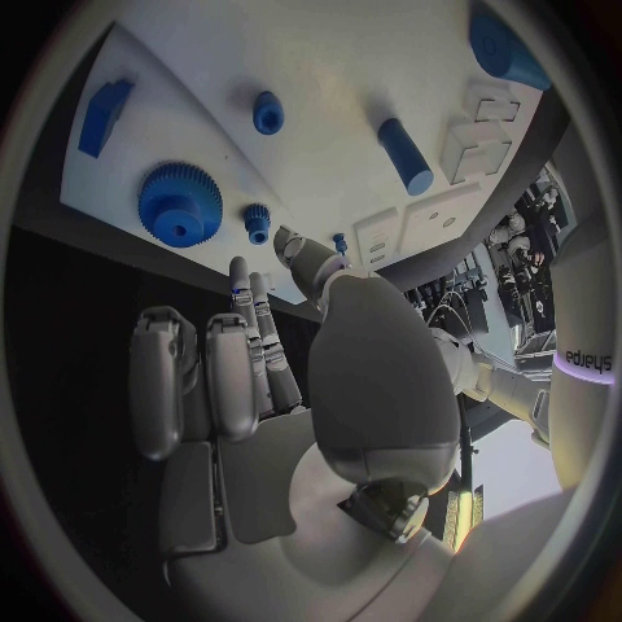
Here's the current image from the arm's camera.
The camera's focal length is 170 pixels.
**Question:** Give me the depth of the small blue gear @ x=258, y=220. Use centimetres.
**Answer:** Maybe 12.3 cm.

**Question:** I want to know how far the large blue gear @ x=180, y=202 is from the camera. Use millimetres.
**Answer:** Approximately 83 mm.

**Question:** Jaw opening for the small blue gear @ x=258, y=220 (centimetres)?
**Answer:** Best guess: 1.9 cm.

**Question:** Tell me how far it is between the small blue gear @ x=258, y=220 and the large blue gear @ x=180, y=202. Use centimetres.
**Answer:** About 5.7 cm, straight-line.

